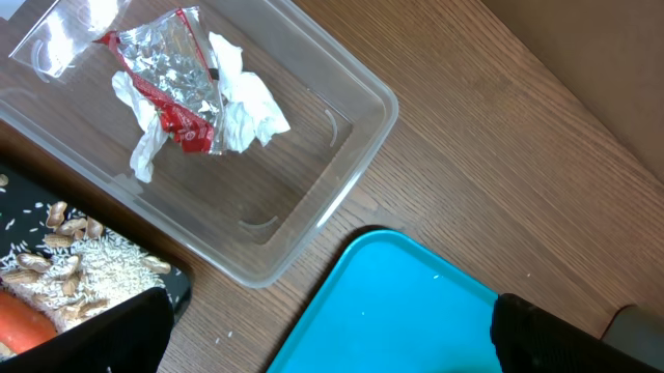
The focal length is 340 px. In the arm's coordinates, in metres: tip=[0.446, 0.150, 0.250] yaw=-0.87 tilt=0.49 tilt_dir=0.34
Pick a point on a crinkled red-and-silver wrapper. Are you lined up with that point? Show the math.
Crinkled red-and-silver wrapper: at (170, 72)
Going straight down, the gripper lands at: (286, 220)
Error right in the picture ≈ -0.098 m
Error up in the picture ≈ 0.127 m
Picture right, in the arm's axes = (cos(yaw), sin(yaw)) = (cos(-0.87), sin(-0.87)) = (0.645, -0.764)
Picture up, in the arm's axes = (-sin(yaw), cos(yaw)) = (0.764, 0.645)
Move = error right × picture right + error up × picture up = -0.098 × (0.645, -0.764) + 0.127 × (0.764, 0.645) = (0.034, 0.157) m
Goal = tip + move = (0.446, 0.150) + (0.034, 0.157) = (0.480, 0.307) m
Distance to move = √(0.034² + 0.157²) = 0.161 m
Lined up (within 0.02 m)? 0.161 ≥ 0.02, so no
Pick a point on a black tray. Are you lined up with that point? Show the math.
Black tray: at (178, 282)
Going straight down, the gripper lands at: (286, 220)
Error right in the picture ≈ -0.102 m
Error up in the picture ≈ -0.059 m
Picture right, in the arm's axes = (cos(yaw), sin(yaw)) = (cos(-0.87), sin(-0.87)) = (0.645, -0.764)
Picture up, in the arm's axes = (-sin(yaw), cos(yaw)) = (0.764, 0.645)
Move = error right × picture right + error up × picture up = -0.102 × (0.645, -0.764) + (-0.059) × (0.764, 0.645) = (-0.111, 0.040) m
Goal = tip + move = (0.446, 0.150) + (-0.111, 0.040) = (0.335, 0.190) m
Distance to move = √((-0.111)² + 0.040²) = 0.118 m
Lined up (within 0.02 m)? 0.118 ≥ 0.02, so no
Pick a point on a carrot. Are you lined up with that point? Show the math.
Carrot: at (21, 323)
Going straight down, the gripper lands at: (286, 220)
Error right in the picture ≈ -0.223 m
Error up in the picture ≈ -0.085 m
Picture right, in the arm's axes = (cos(yaw), sin(yaw)) = (cos(-0.87), sin(-0.87)) = (0.645, -0.764)
Picture up, in the arm's axes = (-sin(yaw), cos(yaw)) = (0.764, 0.645)
Move = error right × picture right + error up × picture up = -0.223 × (0.645, -0.764) + (-0.085) × (0.764, 0.645) = (-0.209, 0.116) m
Goal = tip + move = (0.446, 0.150) + (-0.209, 0.116) = (0.237, 0.266) m
Distance to move = √((-0.209)² + 0.116²) = 0.239 m
Lined up (within 0.02 m)? 0.239 ≥ 0.02, so no
